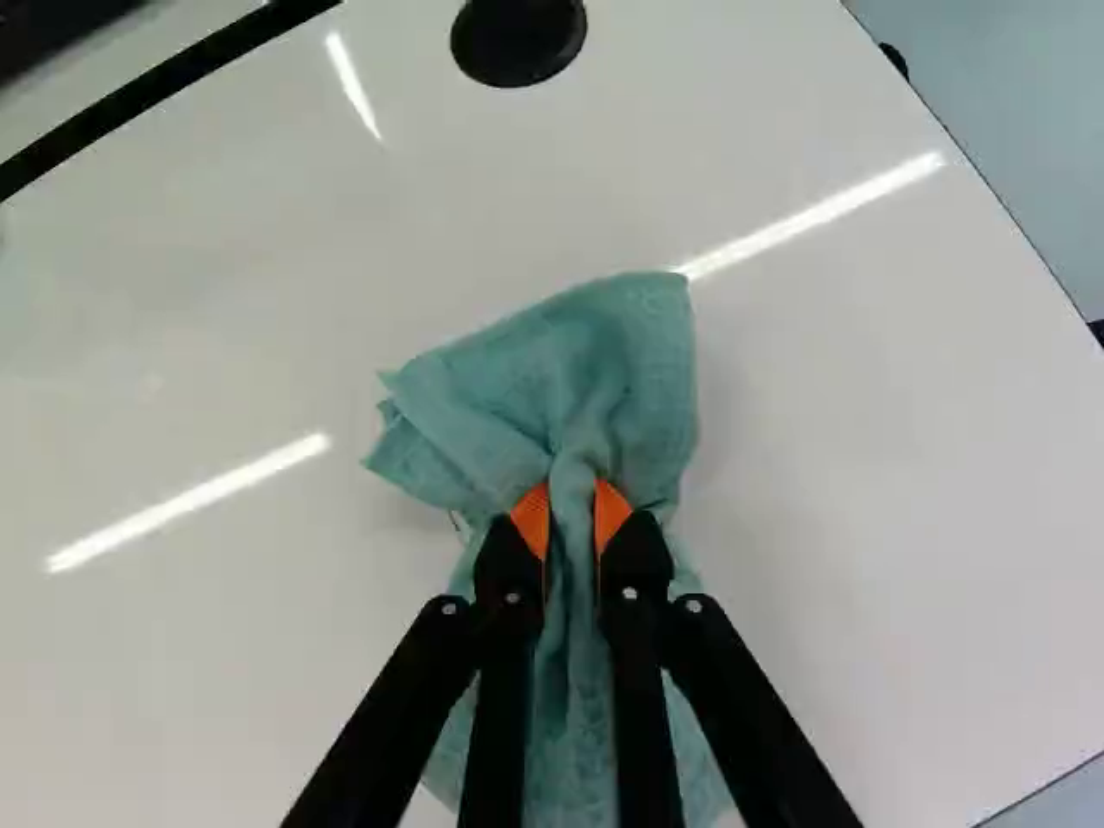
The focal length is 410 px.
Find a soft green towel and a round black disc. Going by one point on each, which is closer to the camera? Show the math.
Soft green towel: at (635, 354), depth ≈ 14.6 cm
Round black disc: at (518, 38), depth ≈ 25.9 cm
Comparison: 14.6 < 25.9
Answer: soft green towel
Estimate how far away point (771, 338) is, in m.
0.217
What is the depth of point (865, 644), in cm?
19.1
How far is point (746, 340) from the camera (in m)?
0.218
